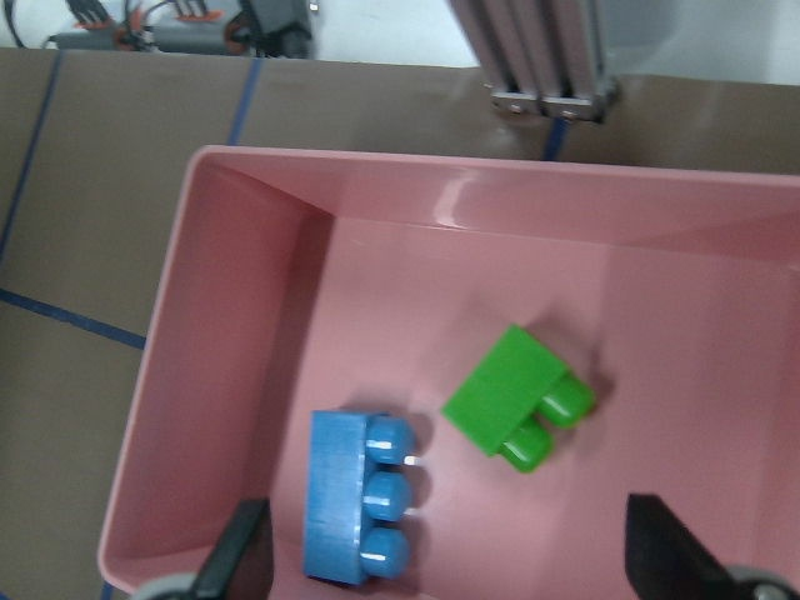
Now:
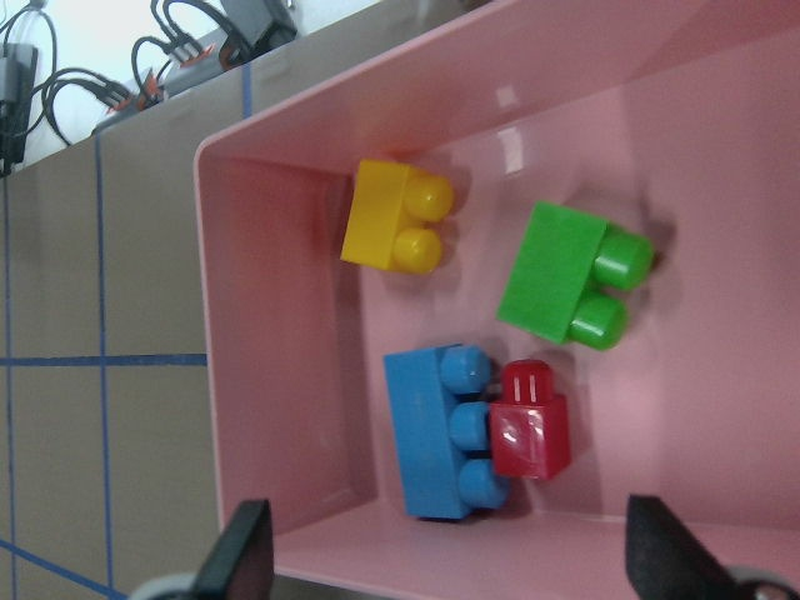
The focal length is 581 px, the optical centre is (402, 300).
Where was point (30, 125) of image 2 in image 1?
out of view
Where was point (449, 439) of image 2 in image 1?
[361, 504]
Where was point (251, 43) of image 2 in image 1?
[264, 29]
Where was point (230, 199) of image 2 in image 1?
[214, 207]
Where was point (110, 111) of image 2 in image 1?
[79, 26]
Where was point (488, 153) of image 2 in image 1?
[473, 251]
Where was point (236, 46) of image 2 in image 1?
[246, 25]
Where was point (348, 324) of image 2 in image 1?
[284, 355]
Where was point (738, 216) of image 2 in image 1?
[668, 395]
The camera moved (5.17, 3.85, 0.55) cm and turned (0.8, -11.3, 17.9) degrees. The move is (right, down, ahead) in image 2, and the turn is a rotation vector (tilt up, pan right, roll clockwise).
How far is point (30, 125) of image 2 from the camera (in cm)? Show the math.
In image 1: out of view, so can't triangulate
Depth by eye ≈ 88.7 cm
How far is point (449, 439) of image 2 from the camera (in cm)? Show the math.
In image 1: (361, 504)
Lens distortion: small
Corrected for the turn = (361, 504) rotated by (-0.8, 11.3, -17.9) degrees = (542, 501)
Parallax in x = 542 - 449 = 93 px
Pixels from centre = 542 - 402 = 140 px
Depth = (focal length * move right - pixels from centre * move ahead) / parallax = (581 * 5.17 - 140 * 0.55) / 93 = (3003.77 - 77) / 93 = 2926.77 / 93 = 31.5 cm
